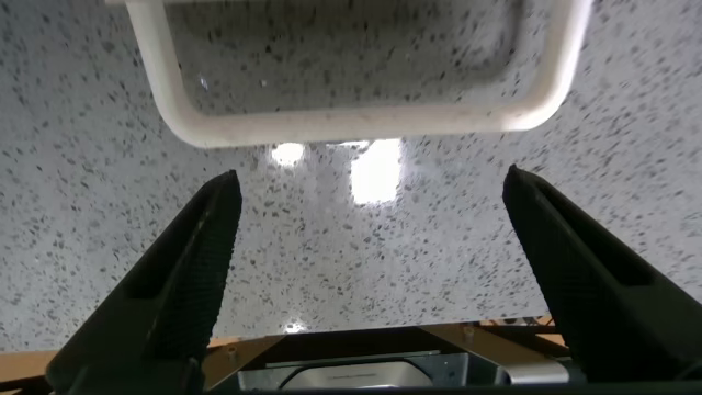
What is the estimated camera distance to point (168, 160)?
6.64 inches

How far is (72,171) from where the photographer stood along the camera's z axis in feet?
0.55

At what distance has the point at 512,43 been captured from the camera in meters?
0.16

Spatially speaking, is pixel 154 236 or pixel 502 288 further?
pixel 502 288

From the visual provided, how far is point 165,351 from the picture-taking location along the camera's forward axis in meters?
0.07

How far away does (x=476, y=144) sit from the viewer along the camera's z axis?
176mm

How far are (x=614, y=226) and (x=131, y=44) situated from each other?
266 mm

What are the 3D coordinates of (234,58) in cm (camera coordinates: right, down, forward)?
(-4.7, -5.9, 15.0)

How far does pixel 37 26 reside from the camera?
0.460 ft

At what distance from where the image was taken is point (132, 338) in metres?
0.06

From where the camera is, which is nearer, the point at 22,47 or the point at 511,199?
the point at 511,199

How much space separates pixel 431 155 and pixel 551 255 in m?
0.09

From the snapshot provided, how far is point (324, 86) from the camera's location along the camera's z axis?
0.16m

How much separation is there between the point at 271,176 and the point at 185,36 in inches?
2.76

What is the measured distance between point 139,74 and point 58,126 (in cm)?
4.7

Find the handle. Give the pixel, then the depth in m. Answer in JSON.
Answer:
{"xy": [351, 123], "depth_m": 0.131}

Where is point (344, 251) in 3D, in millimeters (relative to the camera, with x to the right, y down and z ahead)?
(0, 31, 200)

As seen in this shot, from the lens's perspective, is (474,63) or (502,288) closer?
(474,63)
